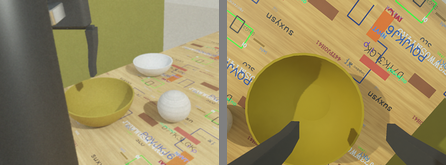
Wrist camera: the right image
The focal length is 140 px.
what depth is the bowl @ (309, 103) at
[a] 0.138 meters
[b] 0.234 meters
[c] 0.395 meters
b
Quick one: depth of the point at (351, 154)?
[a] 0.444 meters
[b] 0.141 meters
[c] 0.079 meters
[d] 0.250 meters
d
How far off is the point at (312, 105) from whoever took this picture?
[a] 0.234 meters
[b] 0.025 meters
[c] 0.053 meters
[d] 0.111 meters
a
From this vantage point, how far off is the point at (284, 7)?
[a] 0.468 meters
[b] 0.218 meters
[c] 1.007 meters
b
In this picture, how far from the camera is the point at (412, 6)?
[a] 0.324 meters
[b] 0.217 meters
b
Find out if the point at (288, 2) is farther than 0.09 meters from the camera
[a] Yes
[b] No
a
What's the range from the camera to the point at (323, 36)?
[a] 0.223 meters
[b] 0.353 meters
a
